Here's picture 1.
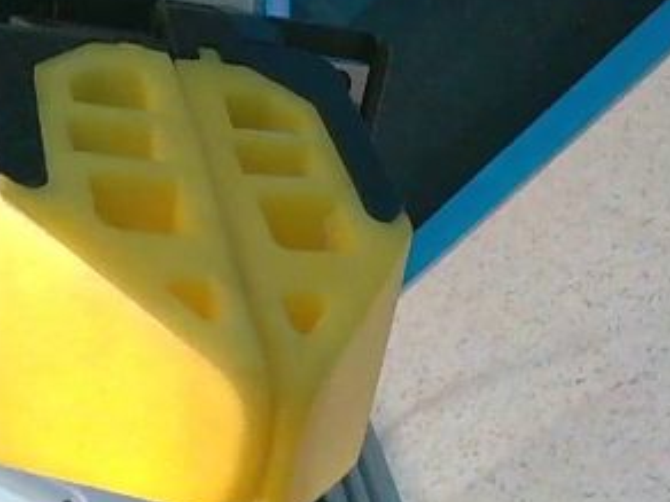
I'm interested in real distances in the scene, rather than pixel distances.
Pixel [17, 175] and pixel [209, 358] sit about 0.03 m from each other.
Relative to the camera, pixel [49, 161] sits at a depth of 0.10 m.
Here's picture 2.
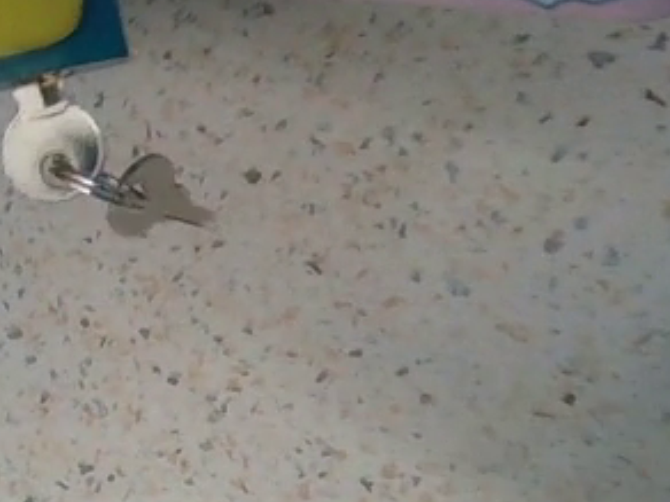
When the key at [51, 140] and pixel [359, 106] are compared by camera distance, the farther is pixel [359, 106].
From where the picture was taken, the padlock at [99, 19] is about 0.12 m away.
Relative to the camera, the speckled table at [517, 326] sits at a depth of 0.17 m.
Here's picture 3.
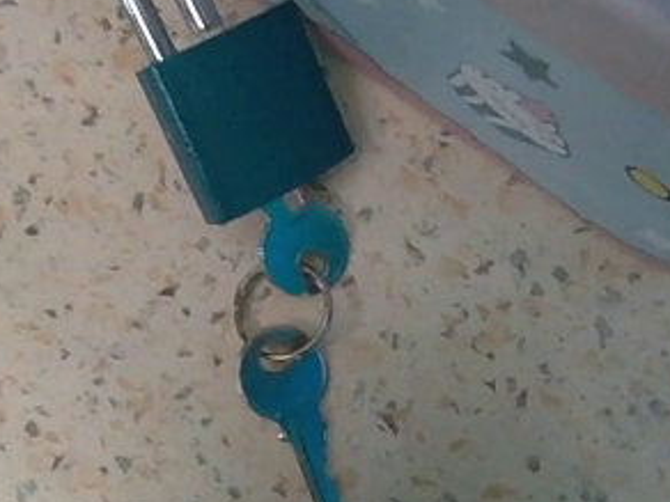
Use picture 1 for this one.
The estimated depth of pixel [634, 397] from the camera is 0.51 m.
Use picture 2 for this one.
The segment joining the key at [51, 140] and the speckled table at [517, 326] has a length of 0.09 m.
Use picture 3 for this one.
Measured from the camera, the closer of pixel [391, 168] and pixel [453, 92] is pixel [453, 92].
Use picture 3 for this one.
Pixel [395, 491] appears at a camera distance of 0.13 m.
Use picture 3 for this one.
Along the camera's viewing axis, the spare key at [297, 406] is 0.13 m out.
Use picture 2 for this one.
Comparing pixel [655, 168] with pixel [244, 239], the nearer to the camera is pixel [655, 168].
